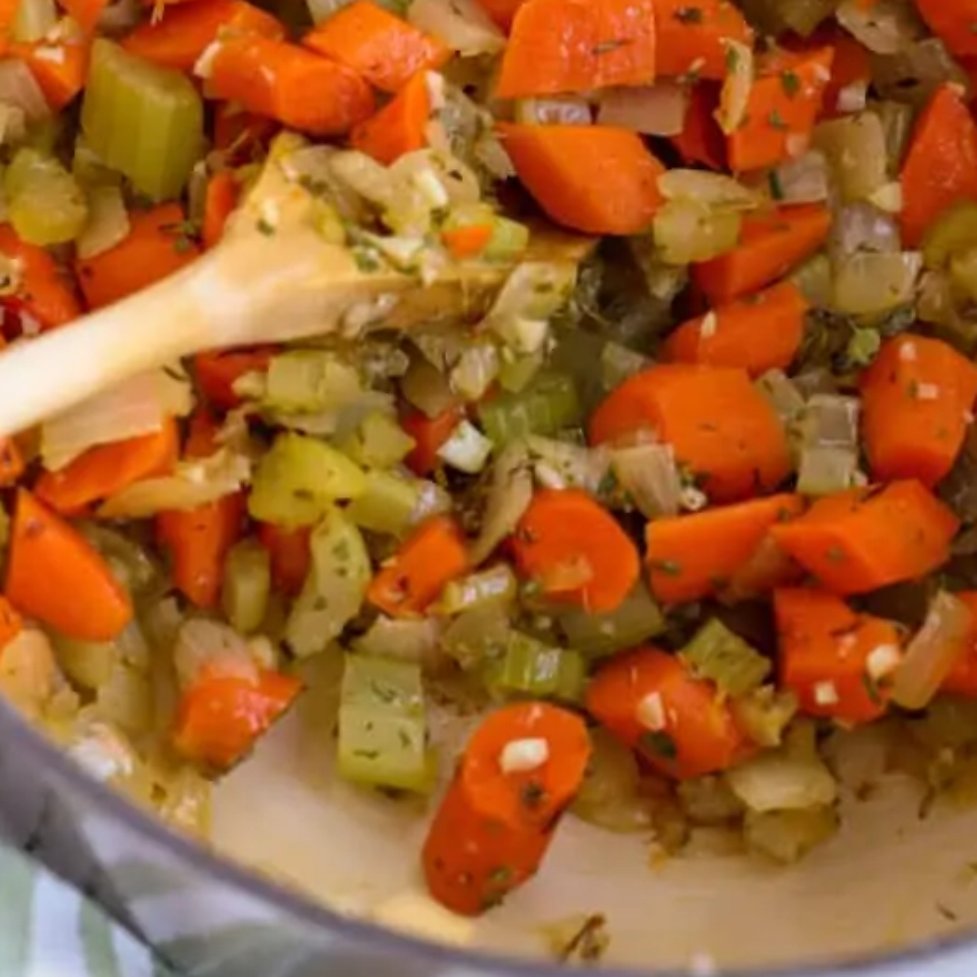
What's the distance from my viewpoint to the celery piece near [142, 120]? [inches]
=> 16.4 in.
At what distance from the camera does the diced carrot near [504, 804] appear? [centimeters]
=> 39.5 cm.
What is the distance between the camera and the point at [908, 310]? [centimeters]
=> 43.1 cm.
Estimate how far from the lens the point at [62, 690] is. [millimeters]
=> 396 mm.
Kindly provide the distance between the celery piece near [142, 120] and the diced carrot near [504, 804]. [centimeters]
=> 10.1 cm.
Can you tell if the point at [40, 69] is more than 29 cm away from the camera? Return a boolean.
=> True
